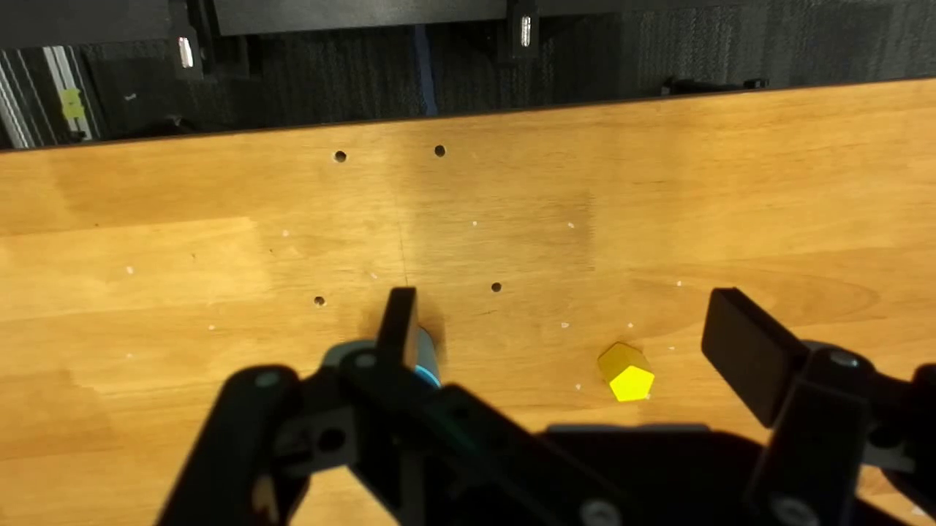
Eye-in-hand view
**Question:** Determine the physical width of the yellow block at (627, 375). (in mm) Just the number.
**Answer:** 44

**Question:** From where this photo was taken, how far away is the yellow block at (627, 375)? (in mm) Just the number.
**Answer:** 501

**Question:** distance camera the tabletop at (219, 278)
(in mm) Just the number.
**Answer:** 481

